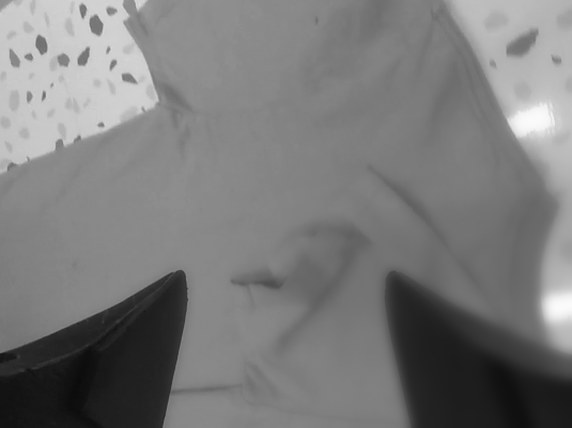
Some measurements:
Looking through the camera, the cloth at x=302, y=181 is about 32 centimetres away.
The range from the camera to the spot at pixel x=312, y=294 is 32 centimetres.
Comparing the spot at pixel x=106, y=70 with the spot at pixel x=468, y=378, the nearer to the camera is the spot at pixel x=468, y=378.
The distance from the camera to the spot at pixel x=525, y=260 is 27 centimetres.
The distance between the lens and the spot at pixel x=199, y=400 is 37 centimetres.
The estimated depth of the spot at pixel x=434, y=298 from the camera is 11 centimetres.
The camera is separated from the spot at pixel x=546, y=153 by 26 centimetres.
